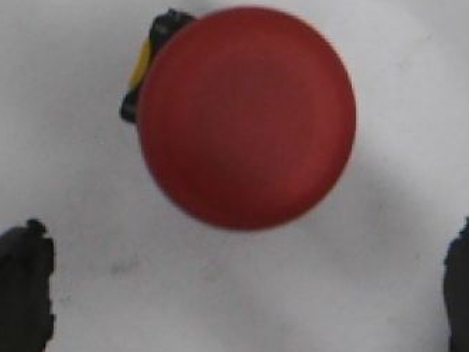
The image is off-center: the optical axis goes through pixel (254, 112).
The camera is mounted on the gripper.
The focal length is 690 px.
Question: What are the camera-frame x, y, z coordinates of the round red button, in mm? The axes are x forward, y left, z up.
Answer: 118, 1, 1

